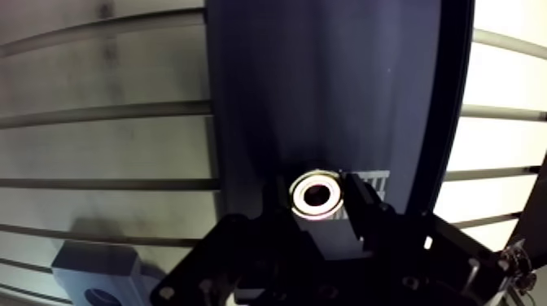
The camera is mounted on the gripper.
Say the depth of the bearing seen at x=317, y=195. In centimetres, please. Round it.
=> From where the picture was taken, the bearing seen at x=317, y=195 is about 18 cm away.
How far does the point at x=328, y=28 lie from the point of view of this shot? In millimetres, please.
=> The depth of the point at x=328, y=28 is 144 mm.
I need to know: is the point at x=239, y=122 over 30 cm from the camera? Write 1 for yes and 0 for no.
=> 0
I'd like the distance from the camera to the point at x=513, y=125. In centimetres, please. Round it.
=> Along the camera's viewing axis, the point at x=513, y=125 is 18 cm out.
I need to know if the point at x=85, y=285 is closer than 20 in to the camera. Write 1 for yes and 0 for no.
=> 1
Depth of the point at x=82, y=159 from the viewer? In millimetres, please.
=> Looking through the camera, the point at x=82, y=159 is about 179 mm away.
